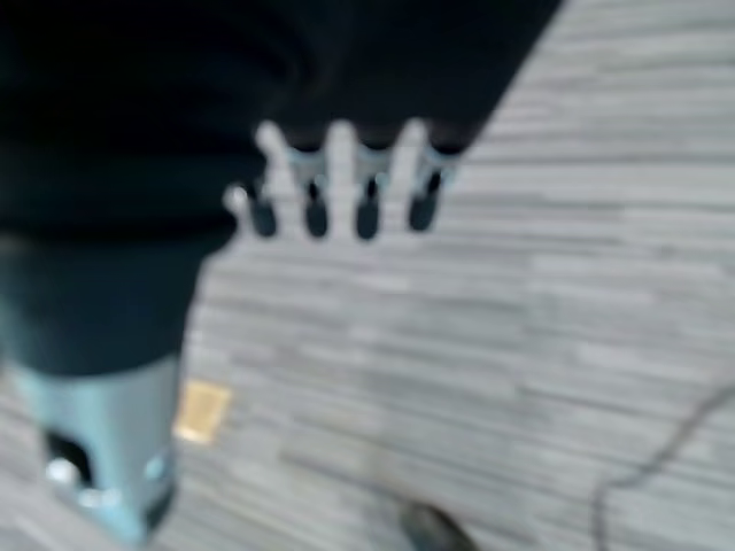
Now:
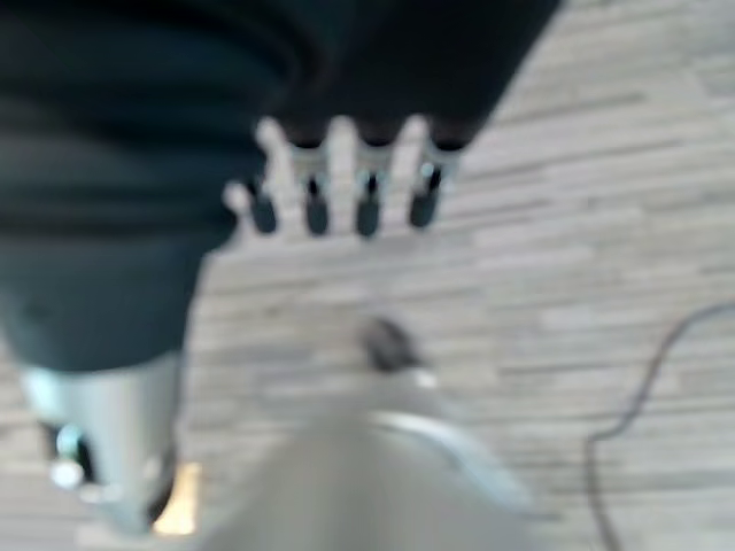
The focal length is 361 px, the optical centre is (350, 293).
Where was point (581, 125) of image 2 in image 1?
[672, 176]
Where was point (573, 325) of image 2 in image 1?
[610, 365]
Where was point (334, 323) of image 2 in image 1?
[376, 307]
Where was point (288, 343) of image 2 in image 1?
[332, 315]
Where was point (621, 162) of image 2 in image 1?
[707, 219]
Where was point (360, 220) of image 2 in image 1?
on the gripper
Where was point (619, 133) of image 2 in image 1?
[712, 191]
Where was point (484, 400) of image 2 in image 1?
[496, 411]
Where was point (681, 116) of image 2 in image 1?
out of view
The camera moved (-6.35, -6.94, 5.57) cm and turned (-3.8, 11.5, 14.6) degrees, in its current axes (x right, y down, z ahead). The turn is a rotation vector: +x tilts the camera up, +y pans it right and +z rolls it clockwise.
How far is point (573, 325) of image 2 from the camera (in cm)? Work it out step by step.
Match in image 1: (610, 365)
Lens distortion: small
With the camera's turn undone = (610, 365) rotated by (3.8, -11.5, -14.6) degrees = (518, 283)
Shift in x = 518 - 573 = -55 px
Pixels from centre = 518 - 350 = 168 px
Depth = (focal length · move right - pixels from centre · move ahead) / shift = (361 · (-6.35) - 168 · 5.57) / (-55) = (-2292.35 - 935.76) / (-55) = -3228.11 / (-55) = 58.7 cm
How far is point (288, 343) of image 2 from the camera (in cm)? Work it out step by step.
Match in image 1: (332, 315)
Lens distortion: small
With the camera's turn undone = (332, 315) rotated by (3.8, -11.5, -14.6) degrees = (262, 305)
Shift in y = 305 - 343 = -38 px
Pixels from centre = 305 - 293 = 12 px
Depth = (focal length · move down - pixels from centre · move ahead) / shift = (361 · (-6.94) - 12 · 5.57) / (-38) = (-2505.34 - 66.84) / (-38) = -2572.18 / (-38) = 67.7 cm
